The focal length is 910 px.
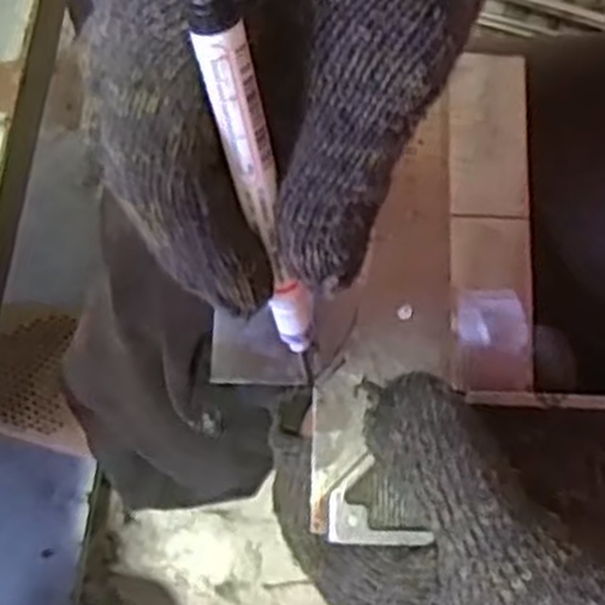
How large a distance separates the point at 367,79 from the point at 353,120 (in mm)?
10

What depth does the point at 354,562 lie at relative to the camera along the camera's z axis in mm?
273

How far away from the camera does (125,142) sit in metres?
0.204

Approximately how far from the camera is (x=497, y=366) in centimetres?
29.1

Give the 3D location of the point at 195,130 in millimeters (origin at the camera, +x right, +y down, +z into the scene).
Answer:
(-24, -39, 204)

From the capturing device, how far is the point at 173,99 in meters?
0.200

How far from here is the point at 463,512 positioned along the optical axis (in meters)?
0.250

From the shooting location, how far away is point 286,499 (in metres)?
0.286

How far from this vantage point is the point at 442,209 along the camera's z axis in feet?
0.971

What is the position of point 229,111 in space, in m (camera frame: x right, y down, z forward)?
(-0.017, -0.043, 0.203)

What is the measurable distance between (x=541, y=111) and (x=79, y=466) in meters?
0.525

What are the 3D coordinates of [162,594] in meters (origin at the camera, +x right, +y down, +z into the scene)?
(-0.130, 0.270, 0.852)

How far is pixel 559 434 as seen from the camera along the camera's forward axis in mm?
292

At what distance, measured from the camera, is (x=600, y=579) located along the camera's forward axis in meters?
0.237

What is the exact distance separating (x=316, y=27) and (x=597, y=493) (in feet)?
0.567

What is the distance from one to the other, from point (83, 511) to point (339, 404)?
49.6 centimetres
